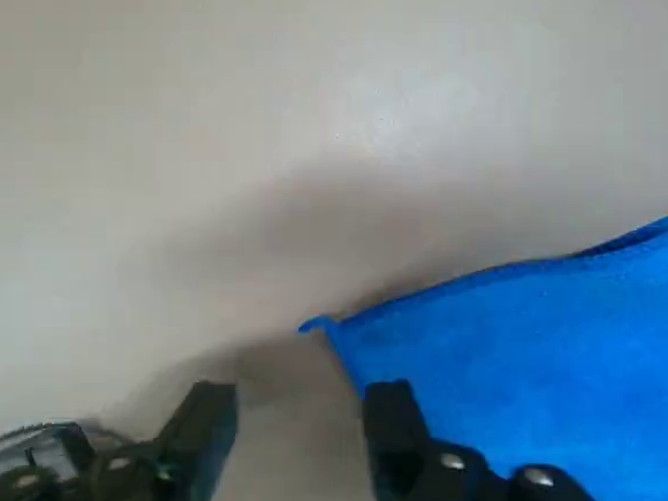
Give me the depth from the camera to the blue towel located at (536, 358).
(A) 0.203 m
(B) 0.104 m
(A)
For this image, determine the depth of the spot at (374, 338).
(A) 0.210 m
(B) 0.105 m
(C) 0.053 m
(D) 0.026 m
(A)
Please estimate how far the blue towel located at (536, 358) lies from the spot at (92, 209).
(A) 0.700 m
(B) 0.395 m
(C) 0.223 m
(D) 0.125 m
(C)
